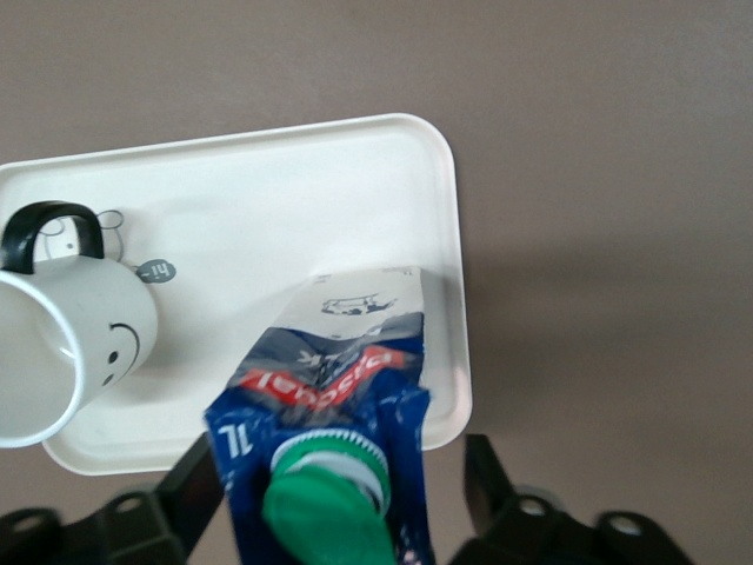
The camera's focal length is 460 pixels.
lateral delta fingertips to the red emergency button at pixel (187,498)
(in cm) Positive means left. no red emergency button in this image
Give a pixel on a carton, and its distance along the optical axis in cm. (334,389), 12.3 centimetres
